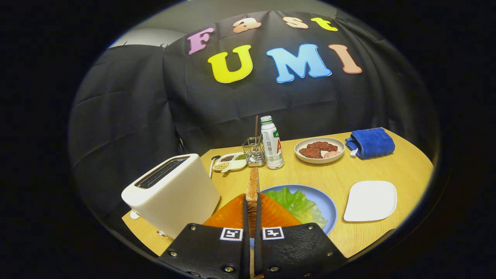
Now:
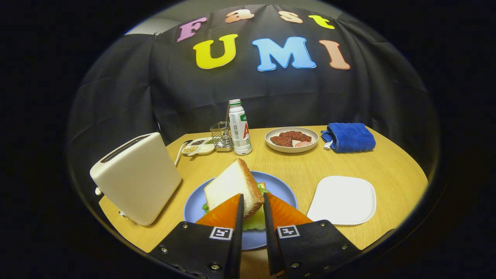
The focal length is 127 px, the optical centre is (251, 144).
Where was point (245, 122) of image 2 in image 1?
[277, 138]
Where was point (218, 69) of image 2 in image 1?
[238, 83]
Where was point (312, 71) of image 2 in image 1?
[328, 79]
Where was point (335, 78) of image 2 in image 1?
[350, 84]
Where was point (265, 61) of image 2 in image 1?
[283, 72]
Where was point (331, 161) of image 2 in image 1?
[358, 167]
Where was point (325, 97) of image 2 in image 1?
[343, 103]
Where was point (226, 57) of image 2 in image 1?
[244, 70]
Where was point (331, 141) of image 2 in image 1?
[356, 149]
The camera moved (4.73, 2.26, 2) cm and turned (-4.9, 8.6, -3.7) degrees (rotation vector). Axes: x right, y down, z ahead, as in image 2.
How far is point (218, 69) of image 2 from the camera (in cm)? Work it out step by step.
Match in image 1: (238, 83)
Lens distortion: too large to triangulate
Estimated depth ≈ 66.0 cm
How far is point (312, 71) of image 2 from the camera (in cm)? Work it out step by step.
Match in image 1: (328, 79)
Lens distortion: too large to triangulate
Estimated depth ≈ 59.6 cm
